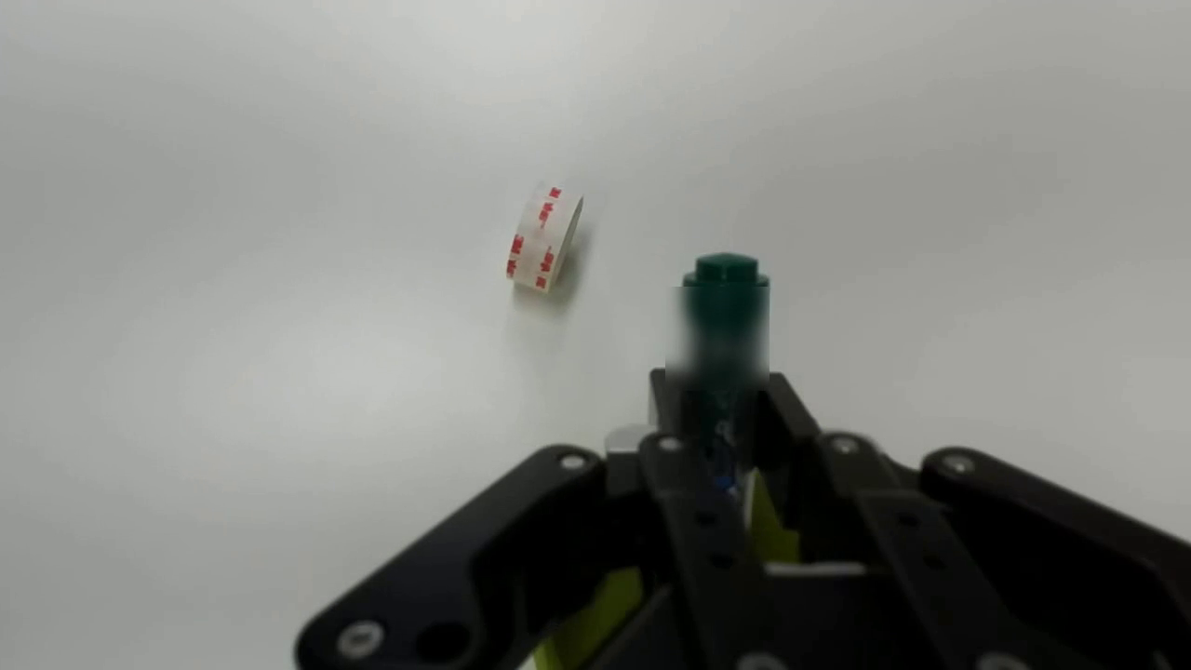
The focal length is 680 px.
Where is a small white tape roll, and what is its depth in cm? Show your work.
Location: (547, 224)
Edges: (526, 285), (561, 184)
Apparent span = sqrt((561 - 526)**2 + (285 - 184)**2) = 107 px
True span ~ 4.3 cm
Distance = focal length * true span / apparent span = 680 * 4.3 / 107 = 27.3 cm
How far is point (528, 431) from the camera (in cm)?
28.3
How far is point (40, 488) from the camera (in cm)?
25.1
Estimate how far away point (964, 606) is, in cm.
7.9
